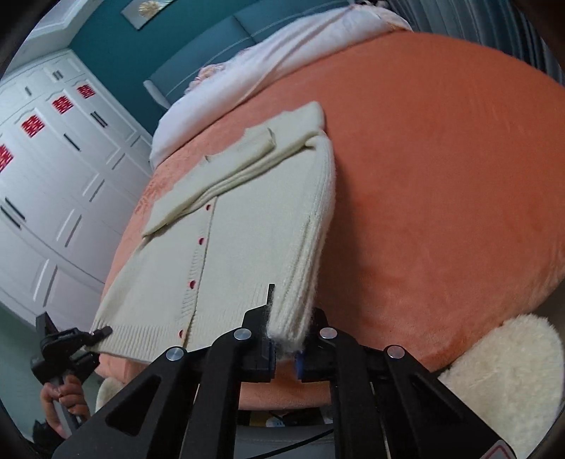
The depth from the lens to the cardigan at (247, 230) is 287 mm.
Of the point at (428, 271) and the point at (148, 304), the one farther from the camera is the point at (148, 304).
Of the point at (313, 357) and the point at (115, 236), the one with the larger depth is the point at (115, 236).
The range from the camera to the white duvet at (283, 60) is 768 mm.
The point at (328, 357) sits 74 mm from the camera.
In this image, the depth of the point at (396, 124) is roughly 276 mm.
